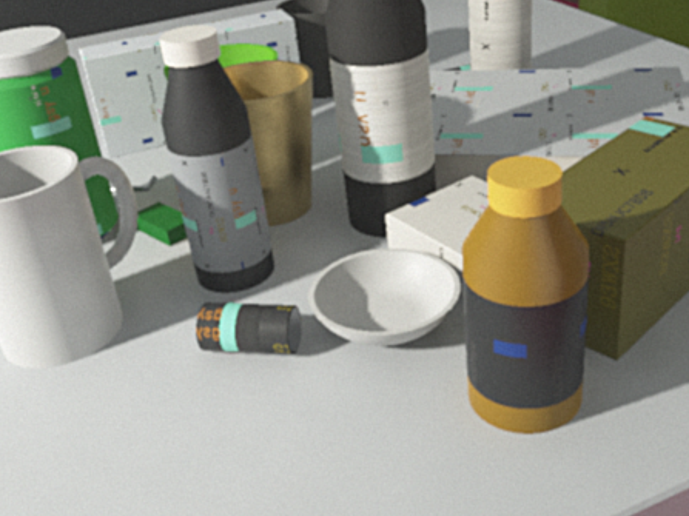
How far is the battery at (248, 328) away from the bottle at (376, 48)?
17.3 centimeters.
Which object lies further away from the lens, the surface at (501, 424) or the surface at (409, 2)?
The surface at (409, 2).
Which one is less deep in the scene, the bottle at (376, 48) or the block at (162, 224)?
The bottle.
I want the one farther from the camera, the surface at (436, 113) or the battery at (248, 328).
The surface at (436, 113).
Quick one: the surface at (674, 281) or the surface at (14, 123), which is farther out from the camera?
The surface at (14, 123).
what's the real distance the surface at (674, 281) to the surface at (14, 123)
39.1 centimeters.
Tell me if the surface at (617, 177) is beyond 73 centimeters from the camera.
No.
